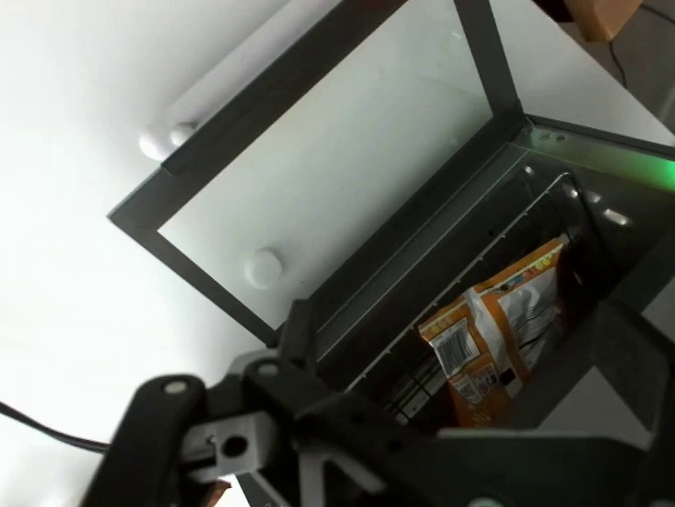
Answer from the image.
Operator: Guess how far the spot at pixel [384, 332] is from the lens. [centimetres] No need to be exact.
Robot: around 41 cm
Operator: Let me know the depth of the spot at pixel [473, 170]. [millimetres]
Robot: around 420 mm
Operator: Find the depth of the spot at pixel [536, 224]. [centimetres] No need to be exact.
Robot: around 46 cm
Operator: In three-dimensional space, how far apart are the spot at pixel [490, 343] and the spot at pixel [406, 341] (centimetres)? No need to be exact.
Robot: around 9 cm
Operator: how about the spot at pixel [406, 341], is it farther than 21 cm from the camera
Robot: yep
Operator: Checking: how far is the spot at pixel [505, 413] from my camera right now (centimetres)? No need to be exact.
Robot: around 28 cm
